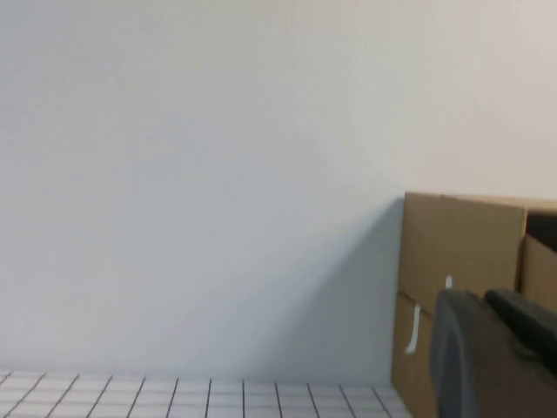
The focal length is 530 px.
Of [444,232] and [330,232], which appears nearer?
[444,232]

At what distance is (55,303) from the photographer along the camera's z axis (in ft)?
2.27

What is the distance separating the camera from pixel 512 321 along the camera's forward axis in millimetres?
98

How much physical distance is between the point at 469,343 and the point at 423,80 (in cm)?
64.1

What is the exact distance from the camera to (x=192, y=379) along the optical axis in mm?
718

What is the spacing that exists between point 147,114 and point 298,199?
220 mm

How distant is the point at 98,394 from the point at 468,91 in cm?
60.4

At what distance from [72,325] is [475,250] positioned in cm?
50.9

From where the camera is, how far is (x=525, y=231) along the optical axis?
428mm

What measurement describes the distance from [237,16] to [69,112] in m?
0.24

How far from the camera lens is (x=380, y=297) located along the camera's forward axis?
2.351ft

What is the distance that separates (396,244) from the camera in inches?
27.91

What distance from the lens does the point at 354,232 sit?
0.70 meters

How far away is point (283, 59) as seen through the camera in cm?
66.8

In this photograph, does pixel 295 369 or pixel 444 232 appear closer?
pixel 444 232

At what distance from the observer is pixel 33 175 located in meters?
0.67

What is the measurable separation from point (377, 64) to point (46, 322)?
542mm

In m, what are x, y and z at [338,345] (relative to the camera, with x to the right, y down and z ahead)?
(0.079, 0.179, 0.723)

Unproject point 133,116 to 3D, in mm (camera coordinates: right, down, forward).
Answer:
(-184, -123, 667)

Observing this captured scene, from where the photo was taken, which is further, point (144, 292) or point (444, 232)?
point (144, 292)

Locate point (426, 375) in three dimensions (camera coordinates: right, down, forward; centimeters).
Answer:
(16.7, 18.5, 61.0)
